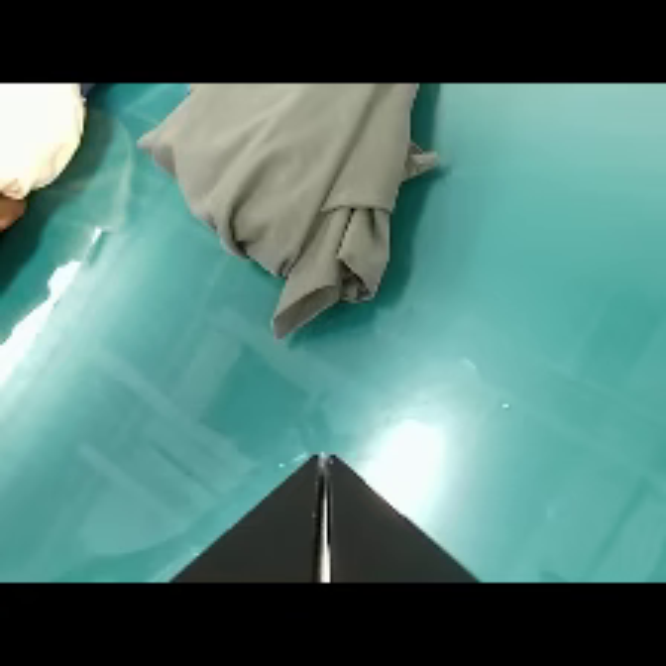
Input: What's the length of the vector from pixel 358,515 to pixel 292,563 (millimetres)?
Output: 20 mm.
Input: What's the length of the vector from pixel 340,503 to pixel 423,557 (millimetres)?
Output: 28 mm.
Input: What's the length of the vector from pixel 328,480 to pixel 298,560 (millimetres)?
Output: 32 mm.
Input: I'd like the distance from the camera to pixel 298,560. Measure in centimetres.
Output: 11.9 cm.
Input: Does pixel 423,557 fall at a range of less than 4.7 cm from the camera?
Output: No.
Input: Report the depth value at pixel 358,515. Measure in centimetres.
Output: 12.9 cm.
